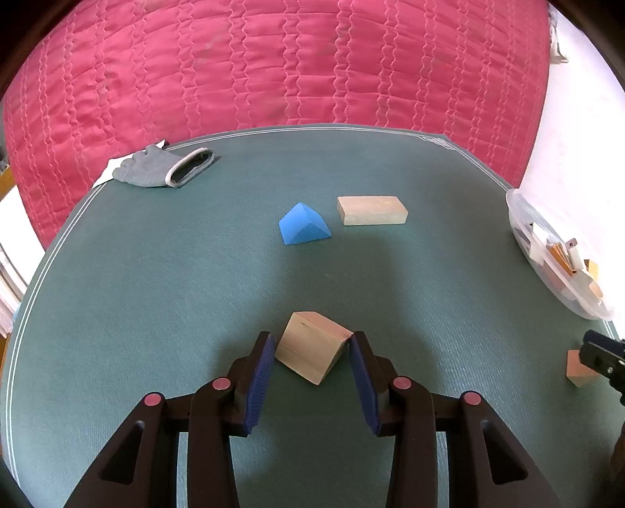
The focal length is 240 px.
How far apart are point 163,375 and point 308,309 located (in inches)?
3.98

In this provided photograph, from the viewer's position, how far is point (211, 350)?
0.128 metres

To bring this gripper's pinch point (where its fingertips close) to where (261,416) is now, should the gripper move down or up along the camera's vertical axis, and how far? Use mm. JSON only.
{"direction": "down", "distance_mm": 38}

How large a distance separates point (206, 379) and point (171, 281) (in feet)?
0.275

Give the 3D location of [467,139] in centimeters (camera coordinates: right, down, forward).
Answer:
(42.7, -37.4, 49.1)

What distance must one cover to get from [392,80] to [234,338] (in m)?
0.560

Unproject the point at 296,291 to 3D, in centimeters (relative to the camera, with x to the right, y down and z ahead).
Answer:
(-1.2, 1.2, 15.9)

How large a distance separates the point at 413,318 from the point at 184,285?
0.162 m

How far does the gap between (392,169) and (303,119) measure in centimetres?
24.8

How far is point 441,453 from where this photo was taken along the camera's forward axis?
0.293ft

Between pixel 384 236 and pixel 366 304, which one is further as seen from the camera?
pixel 384 236

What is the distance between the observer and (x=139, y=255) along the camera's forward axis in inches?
6.92

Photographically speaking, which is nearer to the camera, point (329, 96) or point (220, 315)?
point (220, 315)

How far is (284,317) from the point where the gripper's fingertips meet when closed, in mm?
25

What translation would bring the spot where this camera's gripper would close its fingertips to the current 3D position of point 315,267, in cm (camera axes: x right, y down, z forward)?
(0.1, -4.0, 4.3)

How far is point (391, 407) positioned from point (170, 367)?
0.403 ft

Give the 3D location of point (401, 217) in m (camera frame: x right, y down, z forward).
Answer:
(0.079, -0.051, 0.204)

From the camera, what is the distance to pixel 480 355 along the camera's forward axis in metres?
0.128

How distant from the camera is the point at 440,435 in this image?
9.7cm

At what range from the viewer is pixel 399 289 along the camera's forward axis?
16.3 centimetres

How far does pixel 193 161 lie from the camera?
26.6cm

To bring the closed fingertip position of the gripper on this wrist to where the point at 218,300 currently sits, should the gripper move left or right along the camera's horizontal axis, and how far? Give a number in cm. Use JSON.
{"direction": "left", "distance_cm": 6.3}

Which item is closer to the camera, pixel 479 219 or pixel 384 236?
pixel 384 236

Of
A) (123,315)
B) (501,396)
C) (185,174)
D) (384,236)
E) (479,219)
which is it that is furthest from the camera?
(185,174)

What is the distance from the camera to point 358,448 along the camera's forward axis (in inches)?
3.78

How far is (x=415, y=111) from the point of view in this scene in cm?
43.4

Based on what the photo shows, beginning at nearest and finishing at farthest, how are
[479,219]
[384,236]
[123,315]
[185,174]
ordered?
[123,315] → [384,236] → [479,219] → [185,174]
